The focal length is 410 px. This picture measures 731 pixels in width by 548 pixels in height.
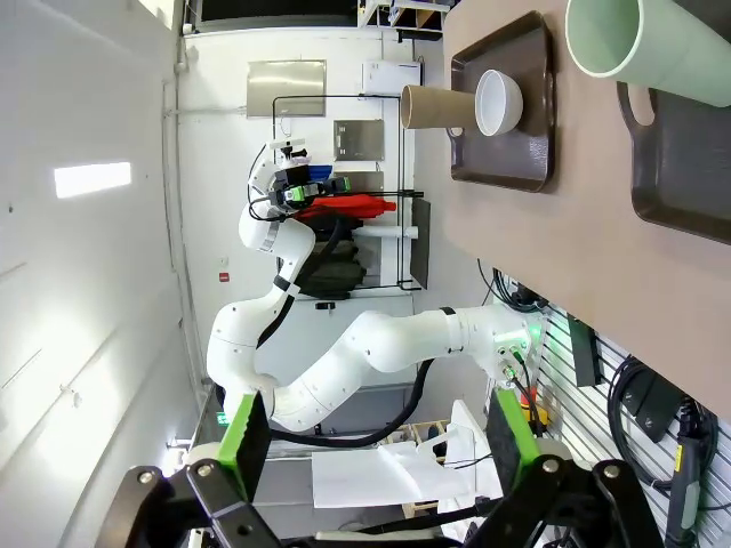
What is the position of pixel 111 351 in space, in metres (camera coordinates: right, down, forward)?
(-1.794, 0.469, 2.454)

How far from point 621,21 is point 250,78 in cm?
423.8

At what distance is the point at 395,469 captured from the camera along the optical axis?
106.7 cm

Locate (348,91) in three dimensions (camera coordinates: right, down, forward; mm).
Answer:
(-225, -1953, 3927)

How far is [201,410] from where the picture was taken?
4.55 meters

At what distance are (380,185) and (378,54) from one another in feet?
4.62

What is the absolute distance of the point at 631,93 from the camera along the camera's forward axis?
0.37 metres

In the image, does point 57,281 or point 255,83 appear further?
point 255,83

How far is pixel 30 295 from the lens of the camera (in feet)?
5.01

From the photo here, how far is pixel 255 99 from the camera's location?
12.614 feet

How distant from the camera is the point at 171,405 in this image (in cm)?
361.2

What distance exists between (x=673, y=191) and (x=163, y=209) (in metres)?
4.12

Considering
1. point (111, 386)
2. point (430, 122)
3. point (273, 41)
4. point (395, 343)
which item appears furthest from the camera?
point (273, 41)

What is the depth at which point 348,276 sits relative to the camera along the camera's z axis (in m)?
4.62

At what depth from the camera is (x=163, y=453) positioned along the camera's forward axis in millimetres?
3195

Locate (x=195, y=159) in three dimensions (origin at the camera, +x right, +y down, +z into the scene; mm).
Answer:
(-1839, -1302, 3963)

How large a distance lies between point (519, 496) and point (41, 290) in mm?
2302

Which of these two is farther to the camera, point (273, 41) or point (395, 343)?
point (273, 41)

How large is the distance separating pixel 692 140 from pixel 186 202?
4.50m

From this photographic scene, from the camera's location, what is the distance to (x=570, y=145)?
511 millimetres

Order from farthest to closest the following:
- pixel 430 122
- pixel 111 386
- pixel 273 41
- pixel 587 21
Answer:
pixel 273 41 > pixel 111 386 > pixel 430 122 > pixel 587 21

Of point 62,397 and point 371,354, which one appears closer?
point 371,354

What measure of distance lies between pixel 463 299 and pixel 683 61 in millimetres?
3193
